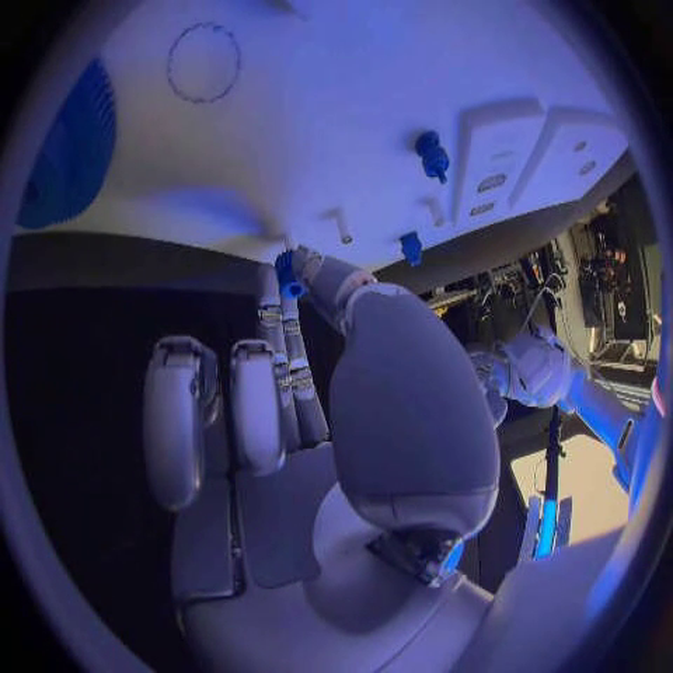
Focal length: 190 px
### I want to know how far pixel 246,237 is from the camera. [millimetres] No need to be exact.
about 115 mm

### Tell me how far into the scene pixel 246,159 sits, measured from the camera. [millimetres] No need to be exact.
about 64 mm

### What is the distance between pixel 262,196 and pixel 246,237, measured point to point? [millimetres] No need to be exact.
about 35 mm

### Say the depth of pixel 262,196. [millimetres] No need to be exact.
about 88 mm

### For this image, determine the depth of pixel 198,248. [millimetres] No need to be exact.
about 105 mm

